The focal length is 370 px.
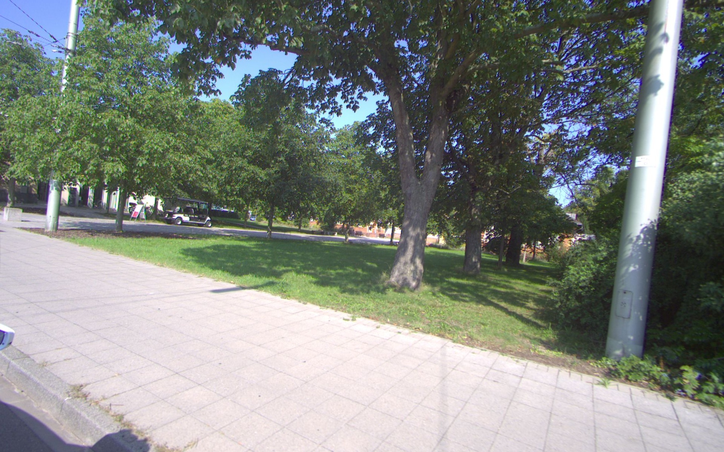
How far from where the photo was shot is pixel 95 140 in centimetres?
1277

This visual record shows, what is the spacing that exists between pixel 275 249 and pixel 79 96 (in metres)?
8.09

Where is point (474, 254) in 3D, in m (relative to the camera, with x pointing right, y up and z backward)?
(3.87, -0.62, -13.01)

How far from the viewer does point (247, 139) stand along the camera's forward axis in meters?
20.9

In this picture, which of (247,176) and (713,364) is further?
(247,176)

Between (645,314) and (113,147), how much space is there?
15.8 metres

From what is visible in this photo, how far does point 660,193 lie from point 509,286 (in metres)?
7.95

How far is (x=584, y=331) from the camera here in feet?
19.9

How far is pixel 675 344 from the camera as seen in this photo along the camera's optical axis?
495cm

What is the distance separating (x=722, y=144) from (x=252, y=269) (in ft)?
27.2

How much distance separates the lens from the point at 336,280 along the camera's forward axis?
8514 millimetres

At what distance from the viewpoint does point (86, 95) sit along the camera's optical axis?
12253 mm

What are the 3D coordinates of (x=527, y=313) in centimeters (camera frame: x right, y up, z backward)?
(317, -145, -719)

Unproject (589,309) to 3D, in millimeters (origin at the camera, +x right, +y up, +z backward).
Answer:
(3616, -1122, -5944)

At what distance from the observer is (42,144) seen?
1183cm

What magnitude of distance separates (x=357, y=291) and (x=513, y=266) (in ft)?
58.2

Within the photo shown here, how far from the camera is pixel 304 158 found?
2076cm

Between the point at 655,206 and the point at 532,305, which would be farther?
the point at 532,305

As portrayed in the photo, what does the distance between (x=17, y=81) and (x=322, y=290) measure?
22451mm

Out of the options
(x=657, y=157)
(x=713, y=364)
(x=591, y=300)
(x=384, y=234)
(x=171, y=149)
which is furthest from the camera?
(x=384, y=234)

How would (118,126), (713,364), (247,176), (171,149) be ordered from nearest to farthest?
(713,364) → (118,126) → (171,149) → (247,176)

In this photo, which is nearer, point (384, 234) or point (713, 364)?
point (713, 364)

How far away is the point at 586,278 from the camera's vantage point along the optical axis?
5682 mm
